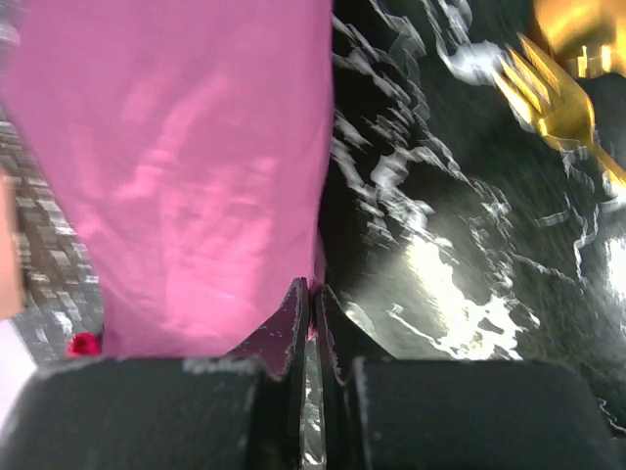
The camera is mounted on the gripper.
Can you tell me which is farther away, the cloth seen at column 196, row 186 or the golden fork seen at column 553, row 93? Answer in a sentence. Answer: The cloth is further.
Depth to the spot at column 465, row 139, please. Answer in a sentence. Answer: That's 226 millimeters.
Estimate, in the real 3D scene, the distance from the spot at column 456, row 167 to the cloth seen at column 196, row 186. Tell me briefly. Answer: Estimated: 216 millimeters.
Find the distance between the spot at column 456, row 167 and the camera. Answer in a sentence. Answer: The camera is 234 millimeters from the spot at column 456, row 167.
